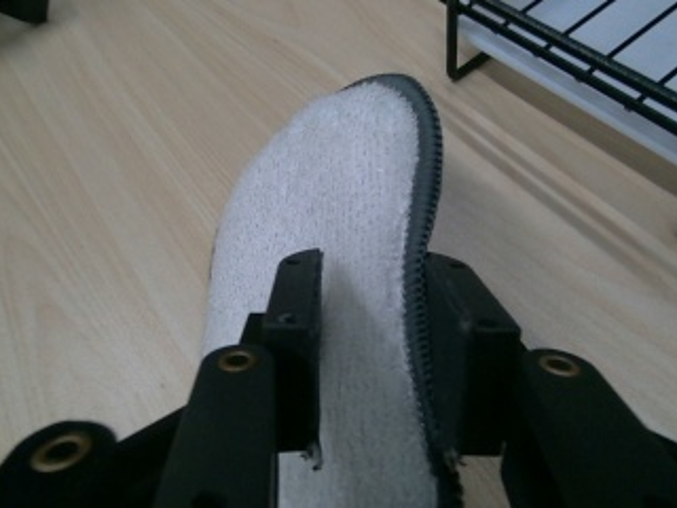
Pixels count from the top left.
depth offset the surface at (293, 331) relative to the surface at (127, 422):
-8.1 centimetres.
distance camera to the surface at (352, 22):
22.6 centimetres.
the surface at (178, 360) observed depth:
15.9 centimetres.
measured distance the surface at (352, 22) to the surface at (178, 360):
17.7 centimetres.
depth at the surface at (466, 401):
7.2 centimetres.
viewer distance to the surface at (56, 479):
4.9 centimetres.
